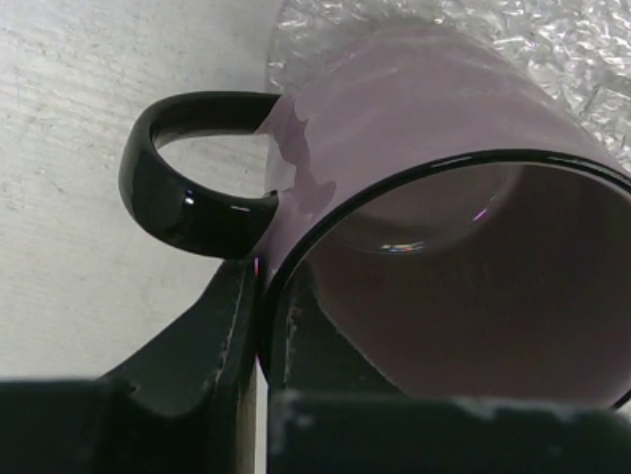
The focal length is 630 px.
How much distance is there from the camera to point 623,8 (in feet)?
0.651

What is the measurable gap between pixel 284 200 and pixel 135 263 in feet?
0.390

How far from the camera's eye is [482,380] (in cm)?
16.7

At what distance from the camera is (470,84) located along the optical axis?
0.140 meters

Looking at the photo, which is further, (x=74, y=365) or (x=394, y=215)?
(x=74, y=365)

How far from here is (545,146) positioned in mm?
112

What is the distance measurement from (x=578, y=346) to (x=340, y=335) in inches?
3.48

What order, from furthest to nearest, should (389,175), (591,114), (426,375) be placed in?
(591,114)
(426,375)
(389,175)

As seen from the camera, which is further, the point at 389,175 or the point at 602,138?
the point at 602,138

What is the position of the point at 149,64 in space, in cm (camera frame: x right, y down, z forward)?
(-5.3, -5.5, 19.5)

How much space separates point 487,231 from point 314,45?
8.0 centimetres

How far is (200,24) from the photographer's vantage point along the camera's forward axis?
19.1 cm

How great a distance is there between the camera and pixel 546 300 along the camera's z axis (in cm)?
17.2

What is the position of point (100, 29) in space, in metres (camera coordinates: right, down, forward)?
(-0.067, -0.064, 0.189)

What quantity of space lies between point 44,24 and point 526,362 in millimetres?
170

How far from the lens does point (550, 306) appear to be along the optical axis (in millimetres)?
170

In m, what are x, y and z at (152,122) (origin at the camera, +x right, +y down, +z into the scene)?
(-0.038, -0.027, 0.146)

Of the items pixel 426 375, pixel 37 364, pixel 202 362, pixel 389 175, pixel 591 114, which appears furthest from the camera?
pixel 37 364

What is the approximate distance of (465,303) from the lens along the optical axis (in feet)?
0.613

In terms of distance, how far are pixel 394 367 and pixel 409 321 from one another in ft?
0.060

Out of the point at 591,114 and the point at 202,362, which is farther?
the point at 591,114

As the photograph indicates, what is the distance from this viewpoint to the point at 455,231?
0.208 metres
